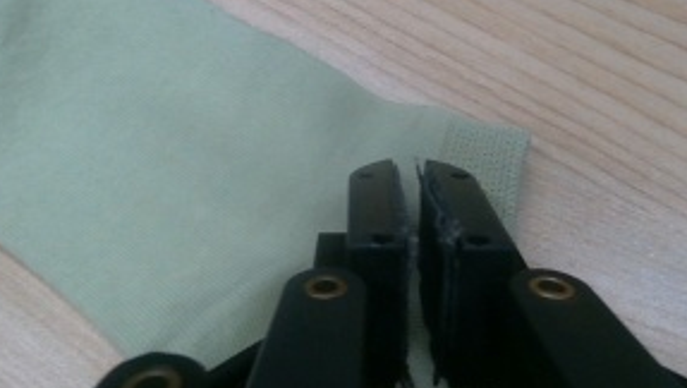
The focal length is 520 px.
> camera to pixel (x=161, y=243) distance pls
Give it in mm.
Estimated at 96mm.
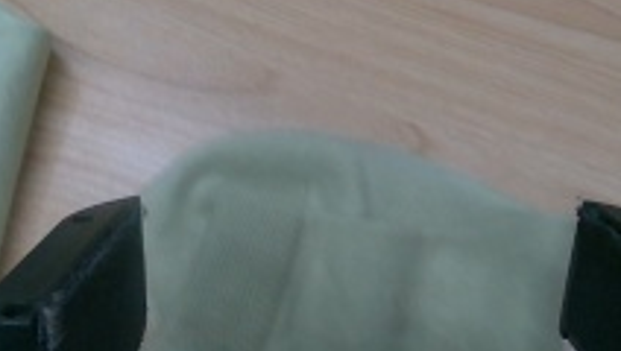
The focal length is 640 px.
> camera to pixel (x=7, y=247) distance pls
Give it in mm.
Estimated at 142mm.
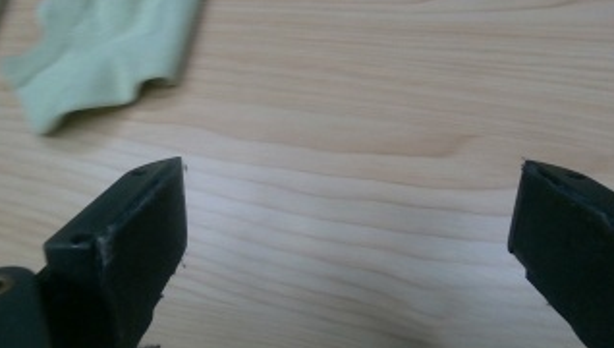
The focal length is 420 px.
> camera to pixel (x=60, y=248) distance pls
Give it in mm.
Estimated at 62mm.
